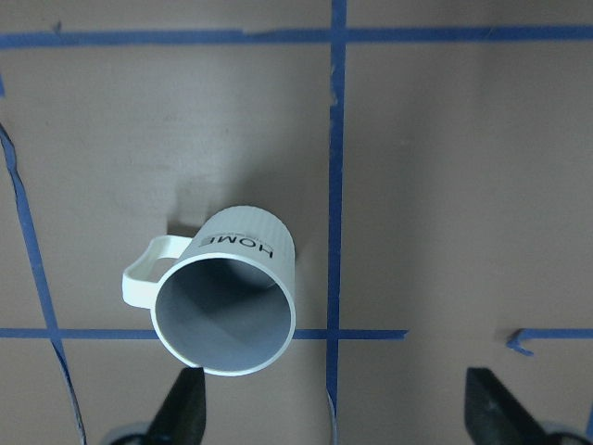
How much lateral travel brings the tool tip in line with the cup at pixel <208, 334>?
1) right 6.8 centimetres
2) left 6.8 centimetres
2

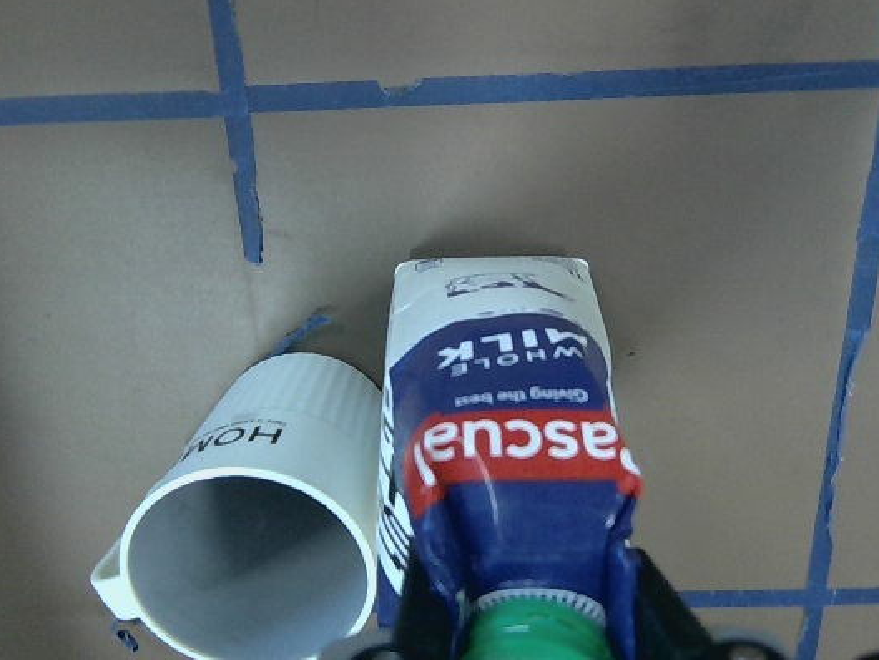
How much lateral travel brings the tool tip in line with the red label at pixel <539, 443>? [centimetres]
right 0.1 centimetres

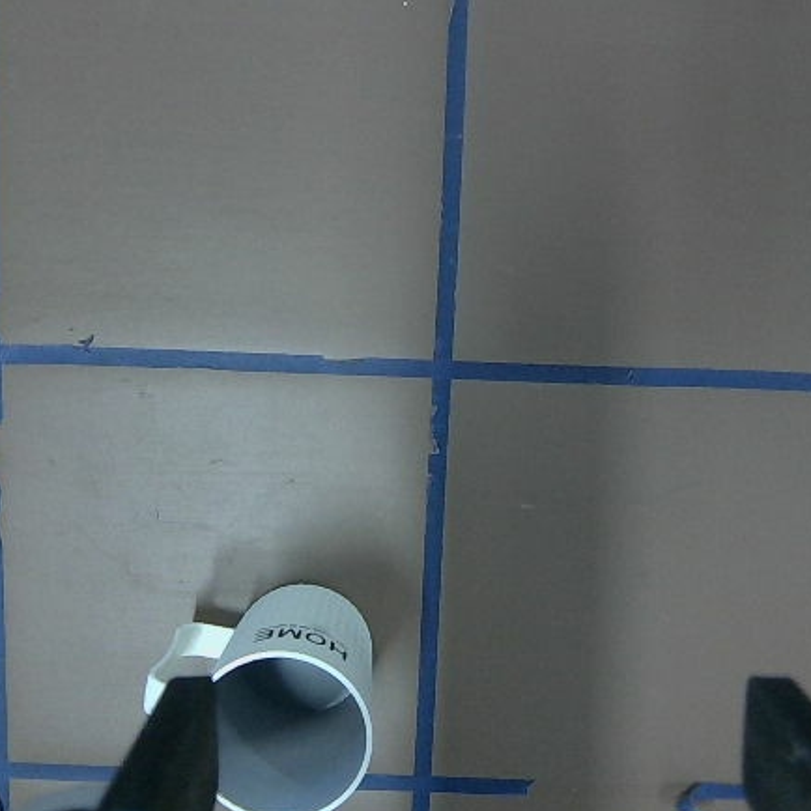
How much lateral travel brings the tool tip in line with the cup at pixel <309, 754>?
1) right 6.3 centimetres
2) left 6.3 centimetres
2

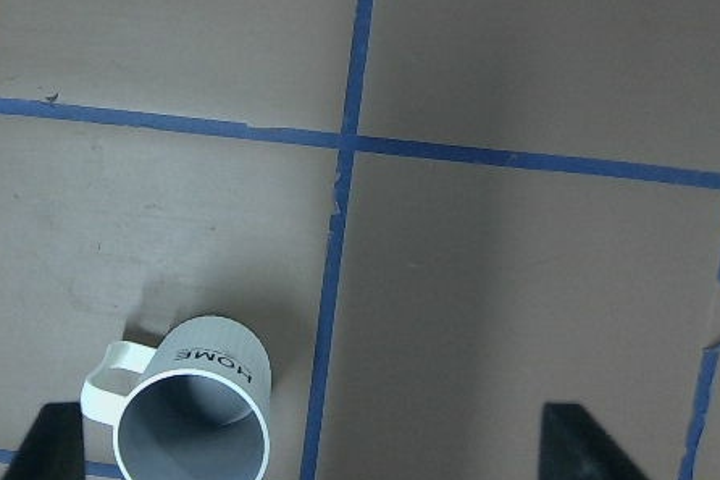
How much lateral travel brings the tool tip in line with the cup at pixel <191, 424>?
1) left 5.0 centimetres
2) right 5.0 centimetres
1

